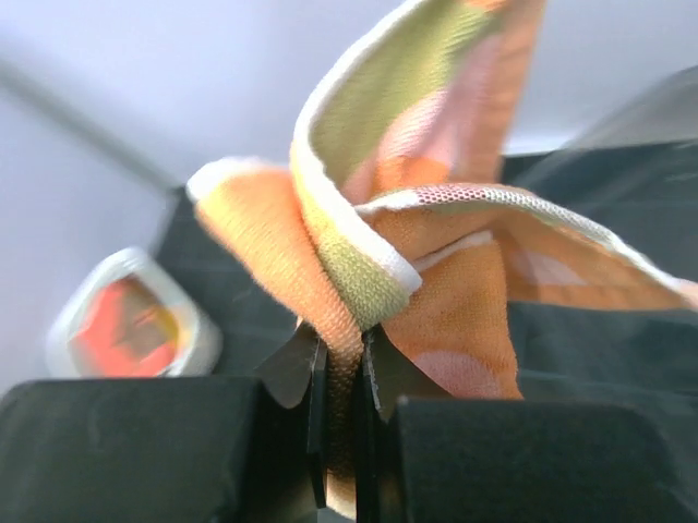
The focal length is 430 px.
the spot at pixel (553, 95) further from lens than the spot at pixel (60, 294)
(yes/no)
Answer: No.
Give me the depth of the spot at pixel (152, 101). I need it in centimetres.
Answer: 72 cm.
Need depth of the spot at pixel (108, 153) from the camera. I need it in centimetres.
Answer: 88 cm.
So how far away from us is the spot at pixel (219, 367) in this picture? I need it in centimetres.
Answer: 70 cm.
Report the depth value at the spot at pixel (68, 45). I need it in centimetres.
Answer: 64 cm.
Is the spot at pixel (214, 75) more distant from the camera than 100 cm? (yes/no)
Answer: No.
